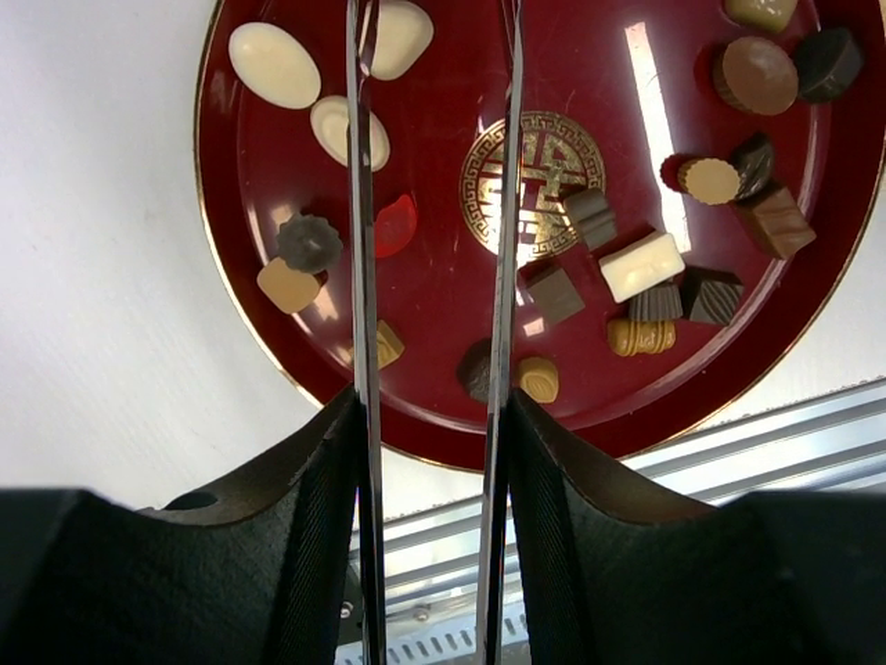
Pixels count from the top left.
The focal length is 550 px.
Q1. Is the right half of the image free of the part of the red plate at pixel (623, 97)?
A1. no

Q2. Would pulling the red plate at pixel (623, 97) to the left bring it closer to the centre of the photo?
A2. yes

